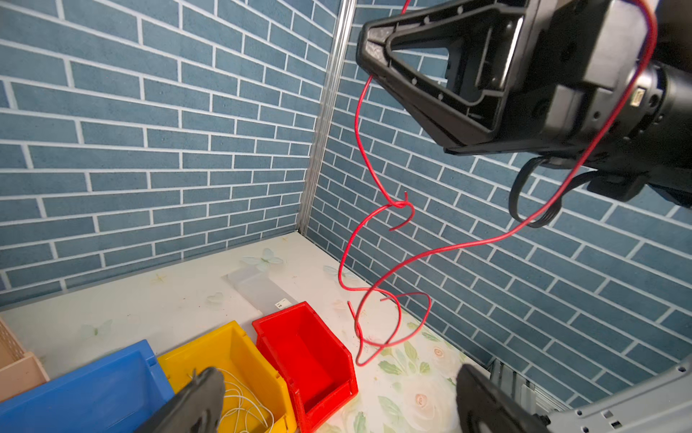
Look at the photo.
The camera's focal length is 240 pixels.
Input: gap between jaw tips and the red bin at column 300, row 337 in mm? Number only.
Output: 442
